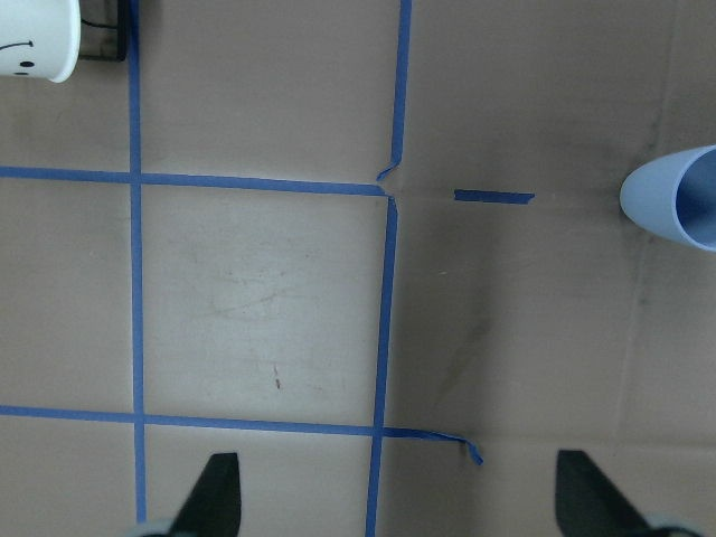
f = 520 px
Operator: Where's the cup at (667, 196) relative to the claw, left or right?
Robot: right
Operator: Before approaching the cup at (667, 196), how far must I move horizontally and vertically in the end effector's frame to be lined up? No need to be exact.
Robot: right 22cm, then up 9cm
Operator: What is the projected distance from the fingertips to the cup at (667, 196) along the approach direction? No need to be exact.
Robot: around 24cm
